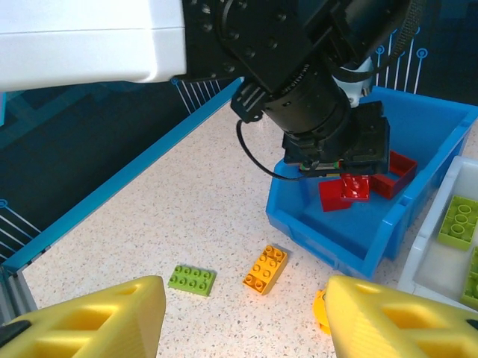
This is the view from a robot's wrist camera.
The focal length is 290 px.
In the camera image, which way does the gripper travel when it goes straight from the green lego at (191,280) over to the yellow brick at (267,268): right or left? Right.
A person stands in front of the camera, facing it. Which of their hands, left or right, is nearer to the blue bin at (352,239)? Left.
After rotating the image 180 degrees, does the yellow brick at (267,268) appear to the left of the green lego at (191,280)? Yes.
